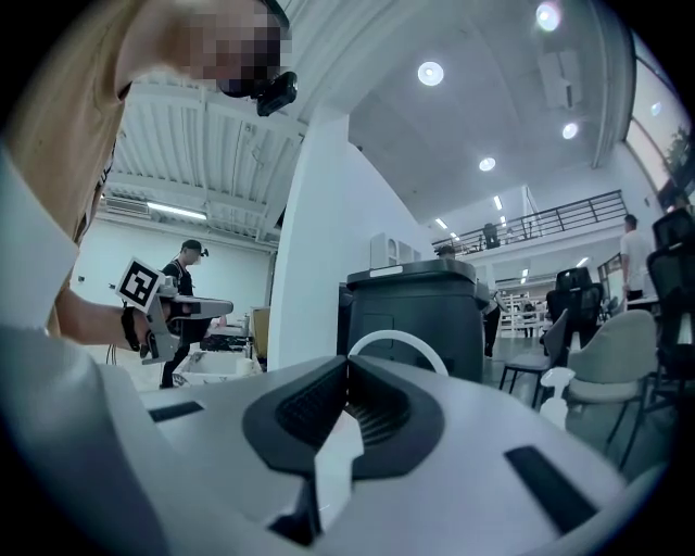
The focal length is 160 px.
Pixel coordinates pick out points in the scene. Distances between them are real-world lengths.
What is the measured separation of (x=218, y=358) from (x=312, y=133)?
1.443 meters

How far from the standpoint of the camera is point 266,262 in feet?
10.259

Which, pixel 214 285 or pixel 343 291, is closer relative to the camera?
pixel 343 291

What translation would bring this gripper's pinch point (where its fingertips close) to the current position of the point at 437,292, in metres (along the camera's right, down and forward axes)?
(0.276, 0.000, 0.358)

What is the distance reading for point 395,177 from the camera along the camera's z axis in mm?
4158

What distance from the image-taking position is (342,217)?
758mm

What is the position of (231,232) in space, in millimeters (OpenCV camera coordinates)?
(-2284, -831, 2786)

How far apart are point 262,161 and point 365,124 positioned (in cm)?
262.6

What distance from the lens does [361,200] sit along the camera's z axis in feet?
6.443

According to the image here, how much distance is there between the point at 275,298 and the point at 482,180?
5.727 m

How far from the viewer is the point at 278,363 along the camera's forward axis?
482mm

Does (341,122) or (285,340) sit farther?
(341,122)

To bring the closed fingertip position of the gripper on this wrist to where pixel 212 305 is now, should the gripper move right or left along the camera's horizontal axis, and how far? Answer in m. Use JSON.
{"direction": "left", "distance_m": 0.216}

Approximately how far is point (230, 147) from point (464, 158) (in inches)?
194.19

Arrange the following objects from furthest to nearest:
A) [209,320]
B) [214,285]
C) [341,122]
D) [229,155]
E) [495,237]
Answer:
[495,237]
[214,285]
[229,155]
[341,122]
[209,320]

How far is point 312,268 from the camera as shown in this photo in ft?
2.035

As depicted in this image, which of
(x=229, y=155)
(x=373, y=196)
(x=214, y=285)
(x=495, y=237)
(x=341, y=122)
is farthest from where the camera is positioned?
(x=495, y=237)

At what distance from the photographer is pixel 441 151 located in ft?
10.600

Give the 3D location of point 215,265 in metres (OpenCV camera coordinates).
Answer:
(-2.460, -0.182, 2.567)

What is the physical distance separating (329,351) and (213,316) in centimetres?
46.9

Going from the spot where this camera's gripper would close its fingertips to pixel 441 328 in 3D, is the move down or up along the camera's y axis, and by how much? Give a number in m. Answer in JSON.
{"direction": "down", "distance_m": 0.103}

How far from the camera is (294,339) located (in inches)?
21.07

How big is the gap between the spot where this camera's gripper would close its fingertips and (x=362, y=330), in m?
0.546

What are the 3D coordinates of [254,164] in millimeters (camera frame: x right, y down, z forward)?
(-1098, -1297, 1562)

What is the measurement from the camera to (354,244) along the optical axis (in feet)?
5.812

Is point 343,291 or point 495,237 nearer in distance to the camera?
point 343,291

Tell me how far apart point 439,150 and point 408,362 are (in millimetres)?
4826
